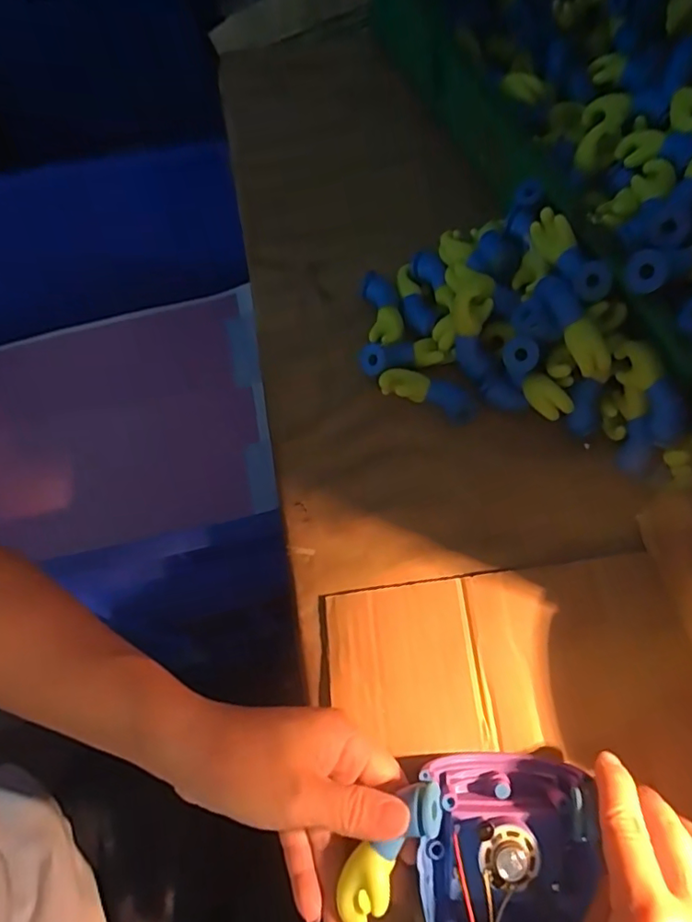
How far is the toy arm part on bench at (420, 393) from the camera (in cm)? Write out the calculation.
Edge pixels: (379, 375), (474, 410)
Actual size ~ 7.0 cm
Size in pixels = sqrt((474 - 379)**2 + (410 - 375)**2) = 101 px
Focal length ~ 550 px
Depth = focal length * actual size / size in pixels = 550 * 7.0 / 101 = 38.1 cm
